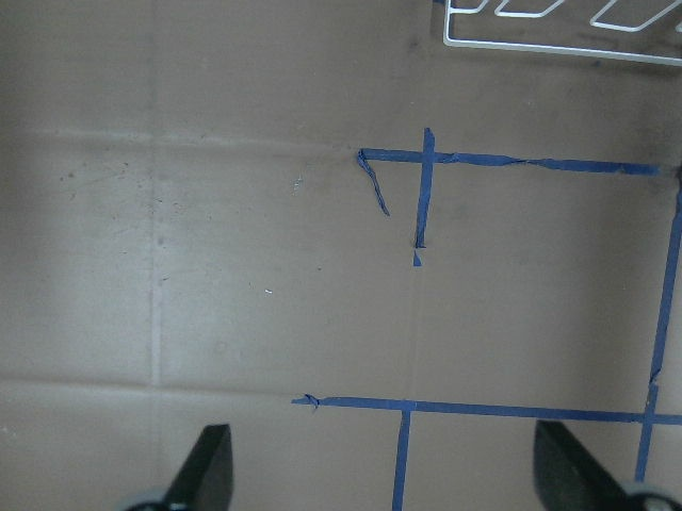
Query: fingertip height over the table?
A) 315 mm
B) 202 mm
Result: A)
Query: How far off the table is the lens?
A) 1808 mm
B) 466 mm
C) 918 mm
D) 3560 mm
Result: B)
